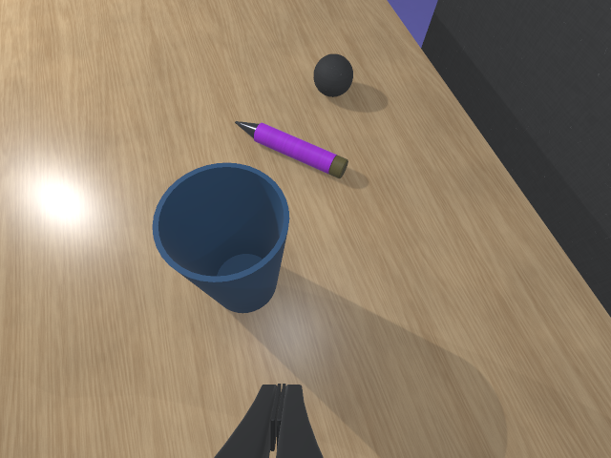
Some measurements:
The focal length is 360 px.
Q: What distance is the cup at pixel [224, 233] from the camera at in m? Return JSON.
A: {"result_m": 0.261}
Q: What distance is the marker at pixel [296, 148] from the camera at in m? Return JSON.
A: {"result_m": 0.325}
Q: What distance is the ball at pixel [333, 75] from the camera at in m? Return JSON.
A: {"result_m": 0.346}
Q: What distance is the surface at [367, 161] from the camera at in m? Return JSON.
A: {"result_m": 0.342}
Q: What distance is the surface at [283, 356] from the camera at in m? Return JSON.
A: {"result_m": 0.262}
